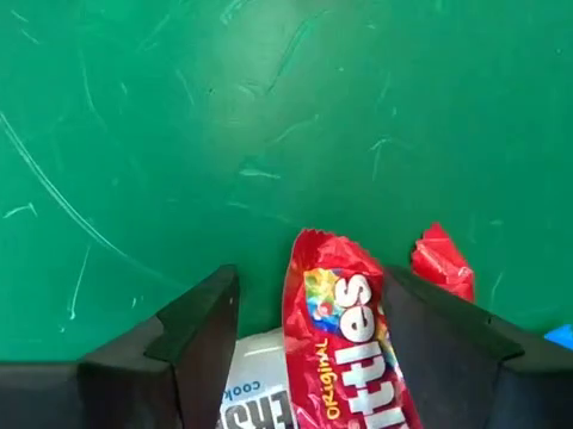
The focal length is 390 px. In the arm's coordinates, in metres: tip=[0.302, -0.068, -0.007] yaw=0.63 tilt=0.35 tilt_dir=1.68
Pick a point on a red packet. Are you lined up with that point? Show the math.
Red packet: pixel (350, 393)
Going straight down, the gripper lands at: (315, 285)
Error right in the image: about 0.006 m
Error up in the image: about -0.027 m
Image right, in the arm's axes = (cos(yaw), sin(yaw)) = (cos(0.63), sin(0.63)) = (0.808, 0.589)
Image up, in the arm's axes = (-sin(yaw), cos(yaw)) = (-0.589, 0.808)
Move = error right * image right + error up * image up = 0.006 * (0.808, 0.589) + (-0.027) * (-0.589, 0.808) = (0.021, -0.018) m
Goal = tip + move = (0.302, -0.068) + (0.021, -0.018) = (0.323, -0.086) m
Distance to move = sqrt(0.021^2 + (-0.018)^2) = 0.028 m
Lined up (within 0.02 m)? 0.028 >= 0.02, so no
